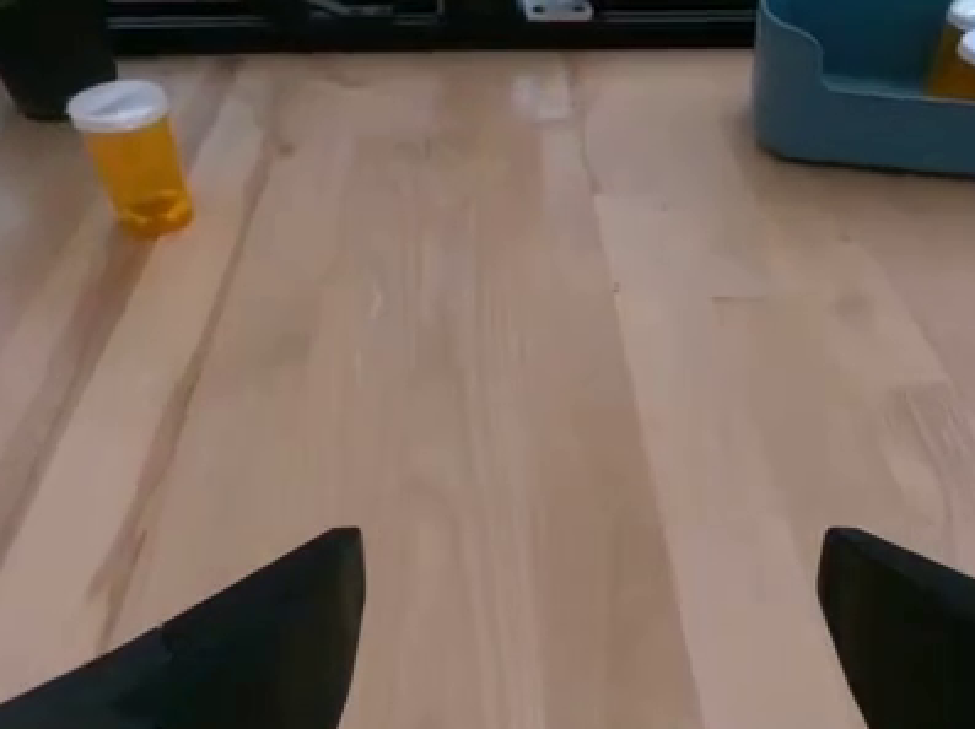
1. Determine, in the wrist camera frame, whether the TCP must shift up or down to point straight at the pale round cap at pixel (121, 106).
A: up
B: down
A
2. Quick check: fingertips to the pale round cap at pixel (121, 106), along the approach axis, how far?
A: 312 millimetres
B: 631 millimetres
C: 2575 millimetres
D: 1275 millimetres
A
